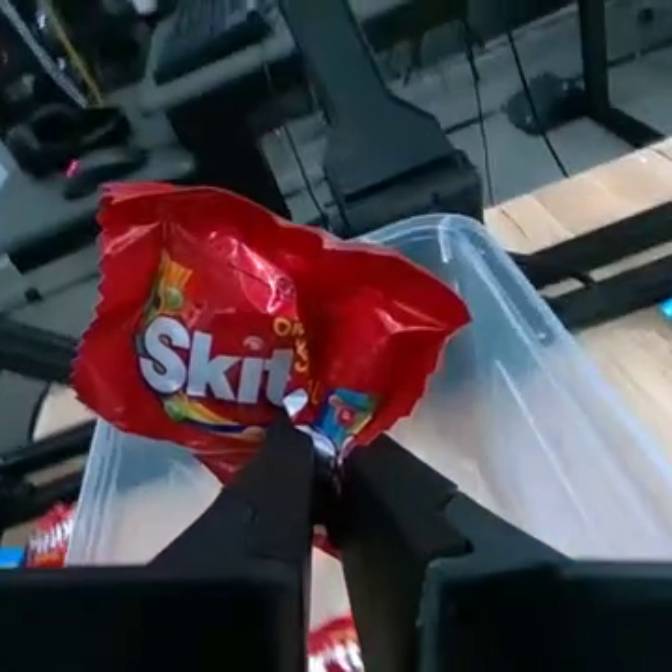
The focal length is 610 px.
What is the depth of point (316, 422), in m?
0.10
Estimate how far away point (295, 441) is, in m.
0.09
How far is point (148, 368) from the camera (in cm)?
11.2
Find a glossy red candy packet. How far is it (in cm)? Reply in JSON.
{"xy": [267, 318], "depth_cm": 10.6}
